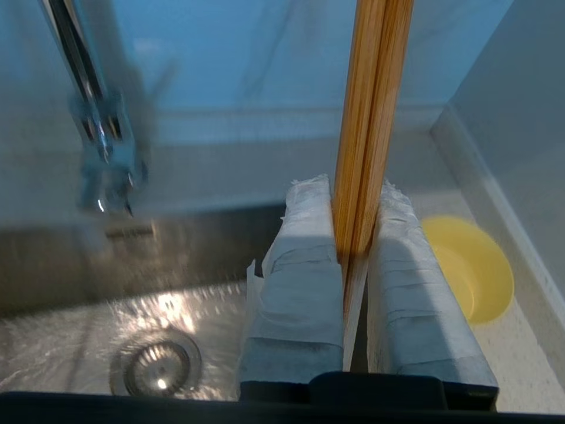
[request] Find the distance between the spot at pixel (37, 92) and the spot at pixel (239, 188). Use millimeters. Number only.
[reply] 226
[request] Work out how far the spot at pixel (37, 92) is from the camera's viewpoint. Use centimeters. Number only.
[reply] 40.7
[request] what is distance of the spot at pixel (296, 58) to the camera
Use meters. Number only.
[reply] 0.420
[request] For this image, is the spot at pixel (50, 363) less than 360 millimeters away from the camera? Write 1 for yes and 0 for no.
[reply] 0
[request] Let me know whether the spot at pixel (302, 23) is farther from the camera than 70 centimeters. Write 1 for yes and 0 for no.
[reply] 0
